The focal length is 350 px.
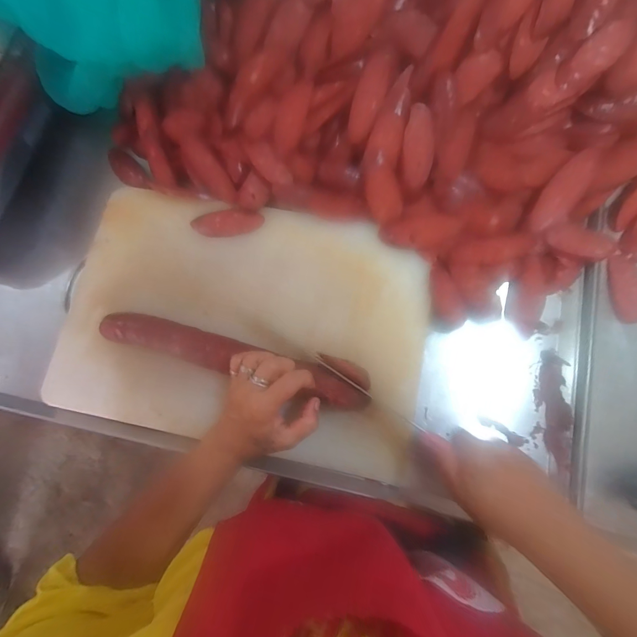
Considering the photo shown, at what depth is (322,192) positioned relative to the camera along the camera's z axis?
436 millimetres

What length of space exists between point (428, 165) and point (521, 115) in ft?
0.323

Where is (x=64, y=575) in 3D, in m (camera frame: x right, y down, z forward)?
(-0.218, 0.221, 0.299)

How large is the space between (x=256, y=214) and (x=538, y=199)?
1.101 ft

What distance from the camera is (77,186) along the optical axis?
53.2 cm

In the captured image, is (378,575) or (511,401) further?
(511,401)

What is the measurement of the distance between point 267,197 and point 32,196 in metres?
0.347

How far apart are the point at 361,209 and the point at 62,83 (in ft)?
1.431

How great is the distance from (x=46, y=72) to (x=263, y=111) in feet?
1.061

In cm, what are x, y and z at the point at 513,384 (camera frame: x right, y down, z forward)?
(23.7, 7.9, 42.2)

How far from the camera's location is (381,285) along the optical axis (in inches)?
17.07

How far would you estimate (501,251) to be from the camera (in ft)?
1.336

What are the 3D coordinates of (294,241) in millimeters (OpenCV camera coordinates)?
(-30, -96, 435)

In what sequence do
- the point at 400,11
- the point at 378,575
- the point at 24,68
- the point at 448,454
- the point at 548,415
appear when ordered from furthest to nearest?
the point at 24,68 > the point at 548,415 > the point at 400,11 > the point at 448,454 > the point at 378,575

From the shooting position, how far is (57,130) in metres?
0.509

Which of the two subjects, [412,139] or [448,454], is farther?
[412,139]

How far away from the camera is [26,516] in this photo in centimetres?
123.3

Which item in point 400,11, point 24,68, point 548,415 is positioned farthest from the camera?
point 24,68

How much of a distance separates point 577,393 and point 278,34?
521mm

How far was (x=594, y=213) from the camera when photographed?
43.2 centimetres

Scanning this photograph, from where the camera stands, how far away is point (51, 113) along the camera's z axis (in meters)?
0.502

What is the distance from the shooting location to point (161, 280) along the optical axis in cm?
44.6

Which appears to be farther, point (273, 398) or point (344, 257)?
point (344, 257)
